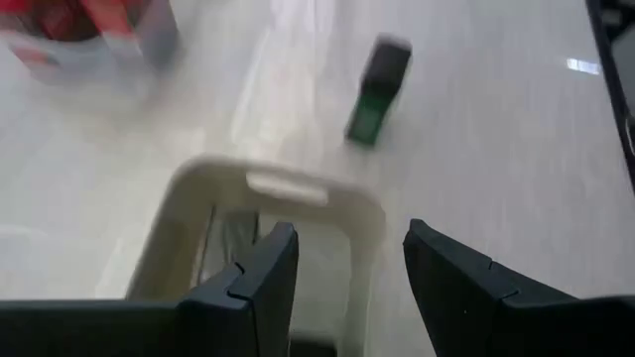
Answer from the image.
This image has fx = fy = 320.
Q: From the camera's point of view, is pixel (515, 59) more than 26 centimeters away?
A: Yes.
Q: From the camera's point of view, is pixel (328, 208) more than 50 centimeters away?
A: No.
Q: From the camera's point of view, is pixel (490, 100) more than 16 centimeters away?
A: Yes.
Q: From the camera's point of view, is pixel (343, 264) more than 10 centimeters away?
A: Yes.
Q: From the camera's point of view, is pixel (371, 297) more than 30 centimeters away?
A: No.
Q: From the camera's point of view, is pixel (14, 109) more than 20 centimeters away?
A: Yes.
